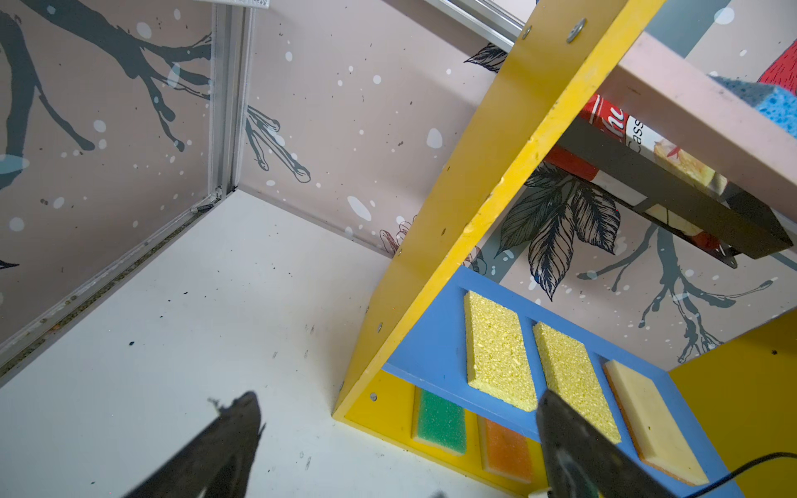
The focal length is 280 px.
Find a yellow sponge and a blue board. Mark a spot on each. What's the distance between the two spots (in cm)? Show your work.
Yellow sponge: pixel (499, 374), depth ≈ 29.5 cm
Blue board: pixel (427, 360), depth ≈ 28.8 cm
Gap across the image ≈ 7.8 cm
Depth gap = 29.5 − 28.8 = 0.7 cm
Total distance = √(gap across the image² + depth gap²) = √(7.8² + 0.7²) = 7.8 cm
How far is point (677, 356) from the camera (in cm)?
72.6
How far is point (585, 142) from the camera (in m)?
0.328
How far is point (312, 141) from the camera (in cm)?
53.2
